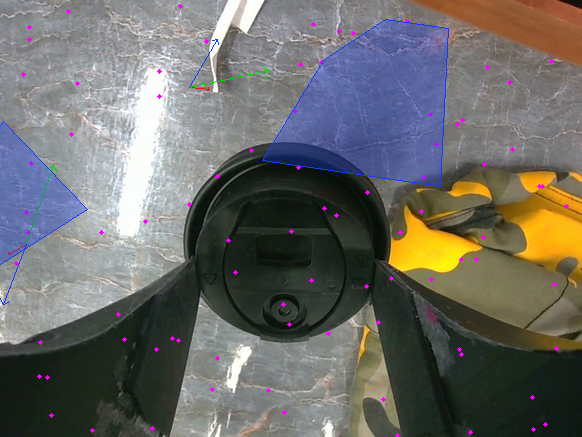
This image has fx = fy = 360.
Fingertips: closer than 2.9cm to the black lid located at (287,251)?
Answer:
yes
